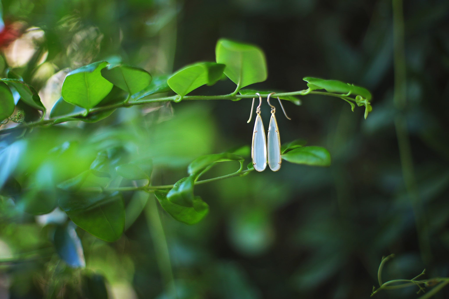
| foreground pick, the earring located at (x=258, y=140) vs the green leaf located at (x=338, y=87) | green leaf |
| foreground pick, the spot at (x=253, y=63) vs the spot at (x=84, y=197) | spot at (x=253, y=63) |
| estimated depth of the pair of dangle earring located at (x=262, y=141) (centimeters) | 19 |
| measured depth of the curved ear wire located at (x=253, y=106) (centimeters) | 19 |
| camera-to-spot at (x=73, y=95) distance (centimeters) | 18 |
| camera range to the spot at (x=112, y=210) (centimeters) | 20 |
| distance between the spot at (x=112, y=210) and the earring located at (x=258, y=140) (centimeters) | 10 |
| the spot at (x=73, y=95) → the pair of dangle earring located at (x=262, y=141) length (centimeters) | 11 |
